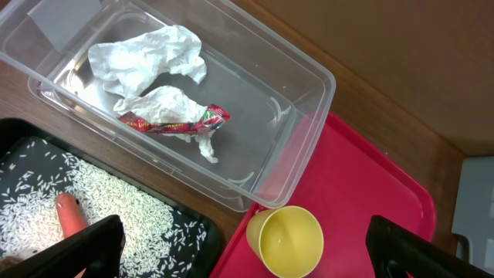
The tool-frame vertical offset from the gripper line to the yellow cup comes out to 181 mm down.
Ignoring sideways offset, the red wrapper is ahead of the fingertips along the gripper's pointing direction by 212 mm.
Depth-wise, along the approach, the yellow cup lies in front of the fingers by 161 mm.
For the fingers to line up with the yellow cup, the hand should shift 50 mm to the right.
